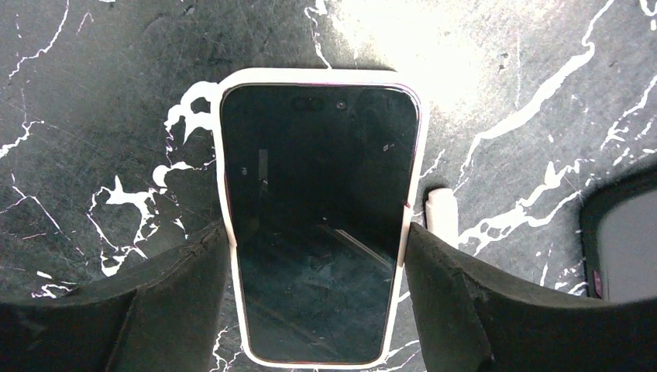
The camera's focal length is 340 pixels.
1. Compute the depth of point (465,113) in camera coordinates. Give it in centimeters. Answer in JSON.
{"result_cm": 13.1}
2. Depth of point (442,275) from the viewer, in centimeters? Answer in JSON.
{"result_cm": 9.8}
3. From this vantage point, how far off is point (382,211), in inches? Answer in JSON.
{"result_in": 5.3}
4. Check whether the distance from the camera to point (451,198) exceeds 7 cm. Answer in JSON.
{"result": true}
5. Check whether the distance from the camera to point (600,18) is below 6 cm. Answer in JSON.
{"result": false}
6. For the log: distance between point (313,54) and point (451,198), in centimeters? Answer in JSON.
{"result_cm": 8.4}
